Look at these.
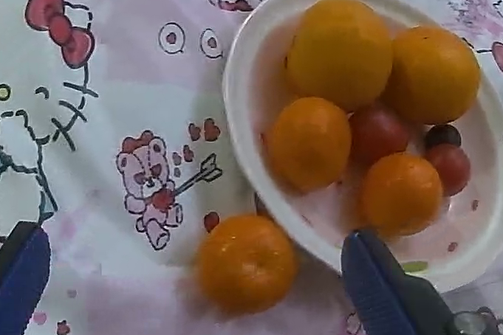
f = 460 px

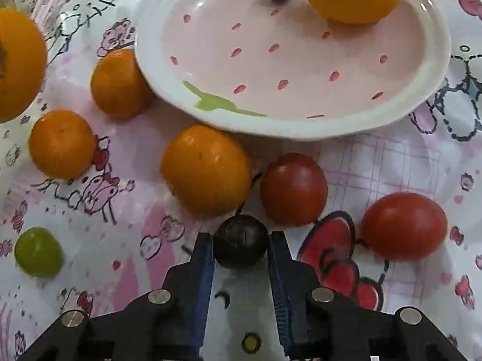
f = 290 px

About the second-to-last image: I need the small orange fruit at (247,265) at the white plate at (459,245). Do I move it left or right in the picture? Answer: Right
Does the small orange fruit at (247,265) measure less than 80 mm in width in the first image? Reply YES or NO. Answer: YES
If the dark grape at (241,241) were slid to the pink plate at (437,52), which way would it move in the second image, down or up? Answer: Up
